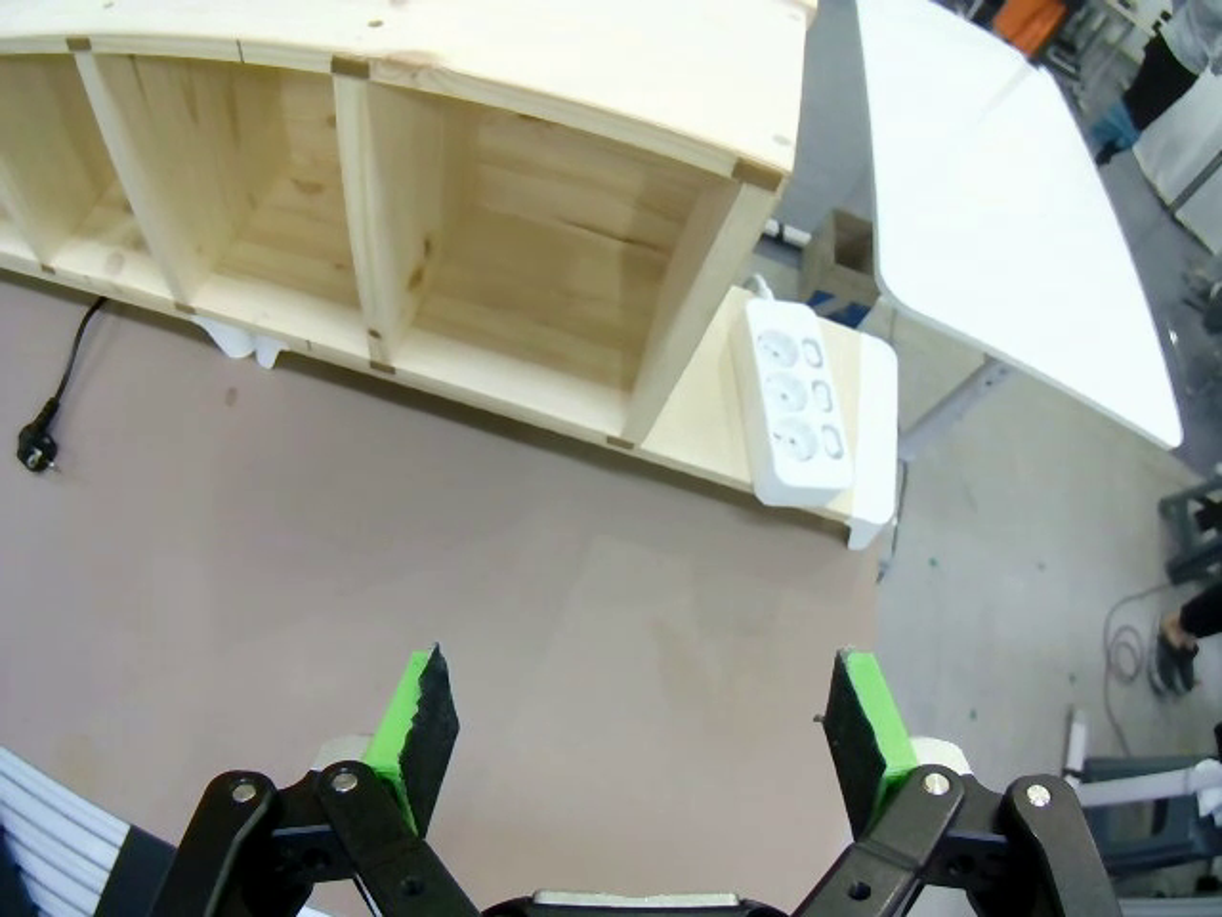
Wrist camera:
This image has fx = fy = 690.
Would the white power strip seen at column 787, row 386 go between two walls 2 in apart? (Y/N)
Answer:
N
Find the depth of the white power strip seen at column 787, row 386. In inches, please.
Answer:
21.3
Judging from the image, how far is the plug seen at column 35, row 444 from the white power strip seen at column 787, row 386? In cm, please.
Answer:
65.2
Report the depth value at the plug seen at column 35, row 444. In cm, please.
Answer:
45.2
